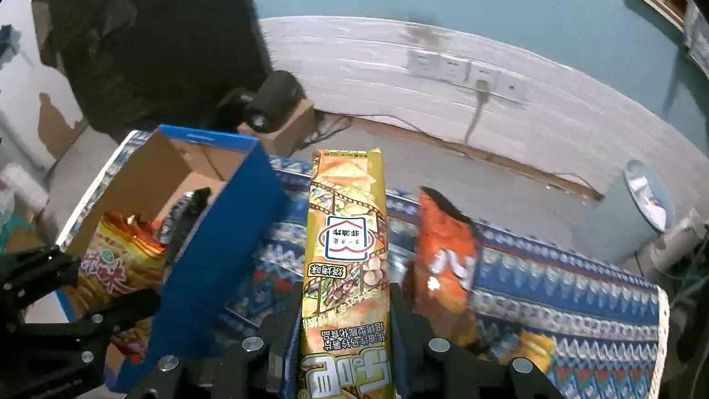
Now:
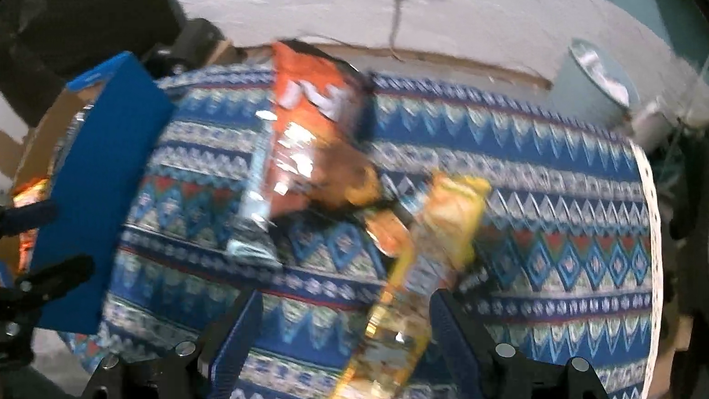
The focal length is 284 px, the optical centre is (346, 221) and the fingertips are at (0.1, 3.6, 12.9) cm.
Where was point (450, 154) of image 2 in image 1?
[527, 305]
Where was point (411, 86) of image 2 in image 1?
[511, 242]
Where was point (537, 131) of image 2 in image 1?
[591, 287]
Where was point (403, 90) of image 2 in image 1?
[504, 244]
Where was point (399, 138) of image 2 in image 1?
[494, 288]
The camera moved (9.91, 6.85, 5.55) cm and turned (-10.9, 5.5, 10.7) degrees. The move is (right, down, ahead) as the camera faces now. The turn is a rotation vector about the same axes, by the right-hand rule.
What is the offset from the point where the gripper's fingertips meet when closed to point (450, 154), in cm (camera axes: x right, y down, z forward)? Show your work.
In image 1: (527, 305)
Lens distortion: too large to triangulate
Depth ≈ 25.0 cm
Right of the camera ≈ 9.9 cm
Down from the camera ≈ -6.3 cm
From the fingertips = (right, down, depth) - fingertips = (9.9, -6.3, 25.0) - (0.1, 3.6, 12.9) = (9.8, -9.9, 12.1) cm
Is that point where the fingertips would close? no
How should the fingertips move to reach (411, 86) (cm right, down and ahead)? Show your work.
In image 1: (511, 242)
Lens distortion: too large to triangulate
Depth ≈ 25.6 cm
Right of the camera ≈ 6.5 cm
Down from the camera ≈ -13.4 cm
From the fingertips = (right, down, depth) - fingertips = (6.5, -13.4, 25.6) - (0.1, 3.6, 12.9) = (6.4, -17.0, 12.7) cm
Is that point where the fingertips would close? no
